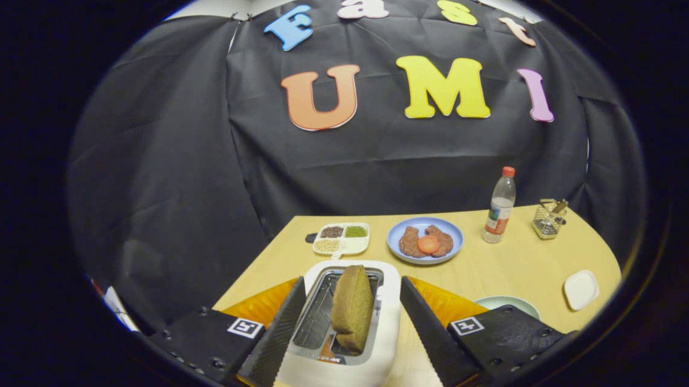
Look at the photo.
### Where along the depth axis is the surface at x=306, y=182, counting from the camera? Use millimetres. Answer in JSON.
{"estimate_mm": 813}

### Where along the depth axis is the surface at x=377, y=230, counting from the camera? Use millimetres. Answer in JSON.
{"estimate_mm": 609}

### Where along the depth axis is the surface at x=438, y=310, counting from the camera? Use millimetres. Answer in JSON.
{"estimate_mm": 83}

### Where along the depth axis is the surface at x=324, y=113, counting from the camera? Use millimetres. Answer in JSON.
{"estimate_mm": 715}

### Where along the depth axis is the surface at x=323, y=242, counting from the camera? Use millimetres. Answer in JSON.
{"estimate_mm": 552}

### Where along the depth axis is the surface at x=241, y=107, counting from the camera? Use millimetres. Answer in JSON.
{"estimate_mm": 684}

